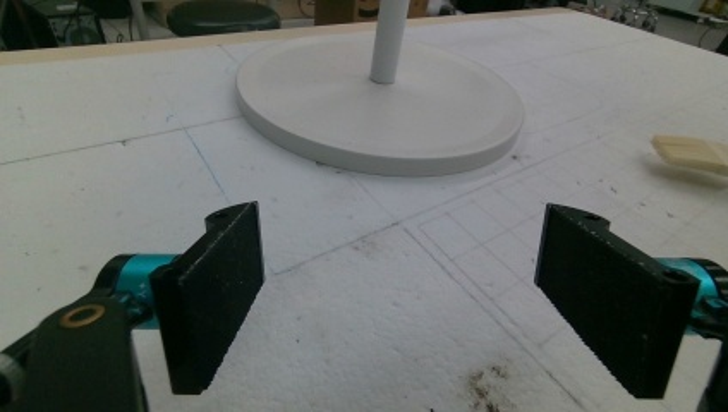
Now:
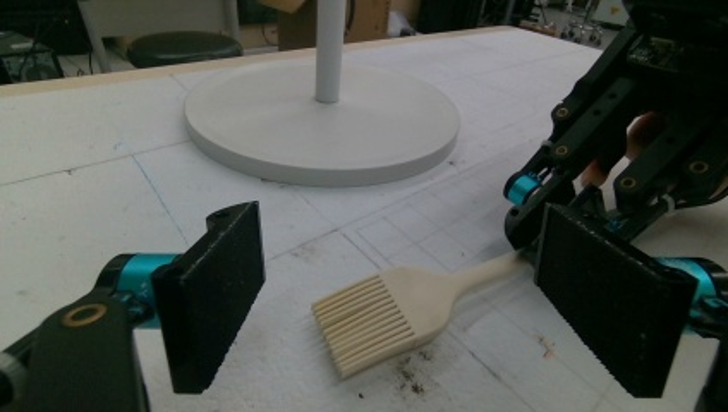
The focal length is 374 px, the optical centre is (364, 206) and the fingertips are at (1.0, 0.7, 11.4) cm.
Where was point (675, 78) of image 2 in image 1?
out of view
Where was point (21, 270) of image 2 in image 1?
[81, 244]
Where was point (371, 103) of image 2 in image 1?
[428, 87]
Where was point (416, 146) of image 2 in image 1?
[479, 137]
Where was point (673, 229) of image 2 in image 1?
out of view
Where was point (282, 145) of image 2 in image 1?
[338, 127]
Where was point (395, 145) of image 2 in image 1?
[457, 134]
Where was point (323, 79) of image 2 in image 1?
[381, 57]
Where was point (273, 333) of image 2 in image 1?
[337, 334]
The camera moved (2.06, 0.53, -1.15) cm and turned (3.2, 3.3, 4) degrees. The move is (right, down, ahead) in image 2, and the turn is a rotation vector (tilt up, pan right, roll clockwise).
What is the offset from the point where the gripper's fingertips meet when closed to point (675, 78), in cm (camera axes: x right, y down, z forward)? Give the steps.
Same point in image 1: out of view, so can't triangulate
Depth ≈ 15.6 cm
Right of the camera = (x - centre x) * depth / focal length = (675 - 364) * 15.6 / 374 = 13.0 cm
Down from the camera = (y - centre y) * depth / focal length = (78 - 206) * 15.6 / 374 = -5.3 cm
Offset = (right, down, depth) - fingertips = (13.0, -5.3, 15.6) - (1.0, 0.7, 11.4) = (12.0, -6.0, 4.2) cm
Is that point where the fingertips would close? no
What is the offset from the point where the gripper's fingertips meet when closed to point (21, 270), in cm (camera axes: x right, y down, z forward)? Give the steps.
Same point in image 1: (81, 244)
Lens distortion: small
With the camera's turn undone = (81, 244) rotated by (-3.2, -3.3, -4) degrees = (47, 289)
Shift in x = 47 - 21 = 26 px
Pixels from centre = 47 - 364 = -317 px
Depth = (focal length * move right - pixels from centre * move ahead) / shift = (374 * 2.06 - (-317) * (-1.15)) / 26 = (770.44 - 364.55) / 26 = 405.89 / 26 = 15.6 cm
Right of the camera ≈ -14.5 cm
Down from the camera ≈ 2.7 cm
Offset = (right, down, depth) - fingertips = (-14.5, 2.7, 15.6) - (1.0, 0.7, 11.4) = (-15.5, 2.0, 4.2) cm
Is that point where the fingertips would close? no
